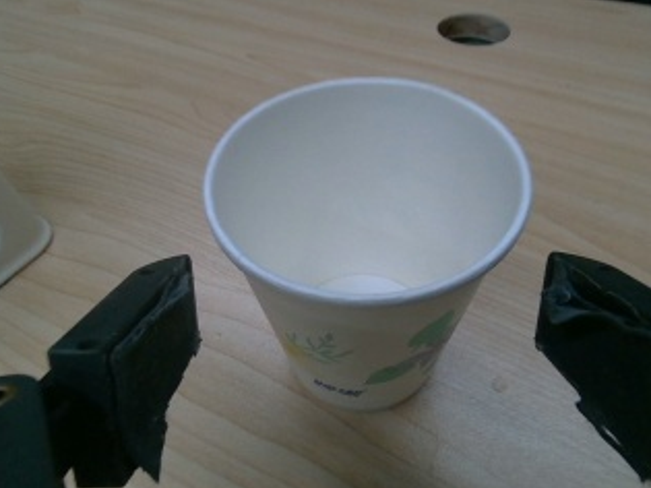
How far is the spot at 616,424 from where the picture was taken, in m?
approx. 0.074 m
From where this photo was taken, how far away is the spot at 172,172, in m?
approx. 0.227 m
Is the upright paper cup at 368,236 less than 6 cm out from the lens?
no
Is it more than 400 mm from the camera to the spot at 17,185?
no
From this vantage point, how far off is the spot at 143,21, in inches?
approx. 13.6 in
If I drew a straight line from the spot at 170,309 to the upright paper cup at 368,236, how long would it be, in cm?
approx. 8.4 cm
